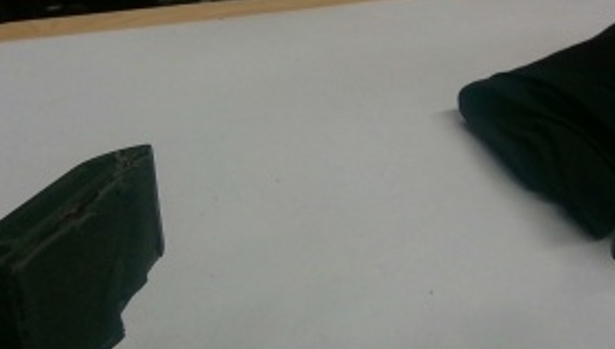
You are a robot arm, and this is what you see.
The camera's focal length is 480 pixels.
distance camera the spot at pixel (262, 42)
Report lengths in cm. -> approx. 38.8 cm
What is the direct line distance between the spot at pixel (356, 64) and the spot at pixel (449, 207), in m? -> approx. 0.158 m
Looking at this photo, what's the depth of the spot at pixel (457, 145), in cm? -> approx. 28.1 cm
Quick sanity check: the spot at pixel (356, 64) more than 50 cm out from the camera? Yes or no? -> no
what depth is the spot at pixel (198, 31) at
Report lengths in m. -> approx. 0.401 m
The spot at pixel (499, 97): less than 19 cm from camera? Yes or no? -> no
